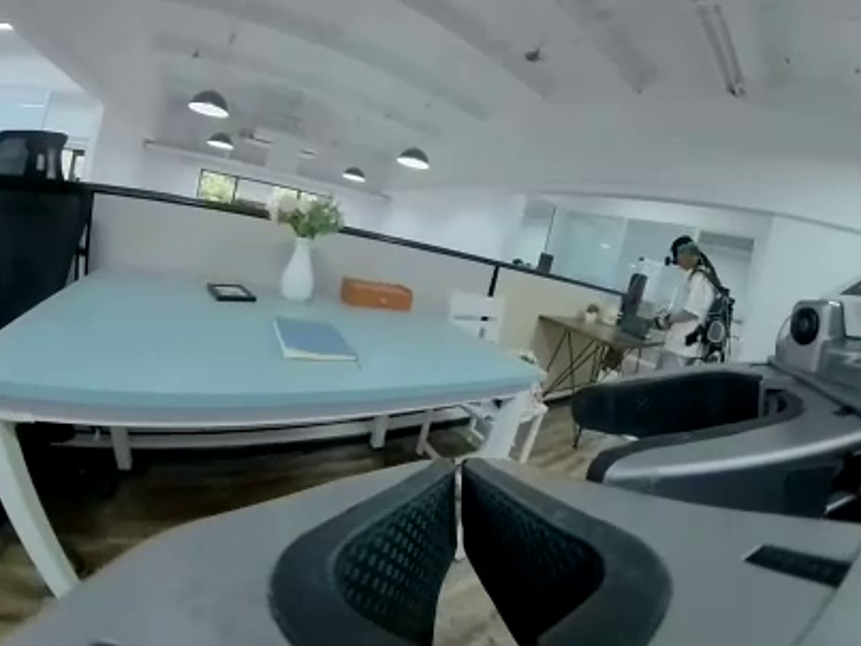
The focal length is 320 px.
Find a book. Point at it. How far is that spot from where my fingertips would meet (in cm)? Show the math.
Where the fingertips would meet: at (473, 451), depth: about 11.0 cm
Book: at (315, 339), depth: about 66.3 cm
Forward = object depth - fingertip depth = 66.3 - 11.0 = 55.3 cm
Right of the fingertips: about -30.1 cm
Down from the fingertips: about 2.6 cm
Distance = sqrt(forward^2 + right^2 + down^2) = sqrt(55.3^2 + (-30.1)^2 + 2.6^2) = 63.0 cm
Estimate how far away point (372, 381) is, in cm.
57.2
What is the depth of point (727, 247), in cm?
367.8
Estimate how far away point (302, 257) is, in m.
0.945
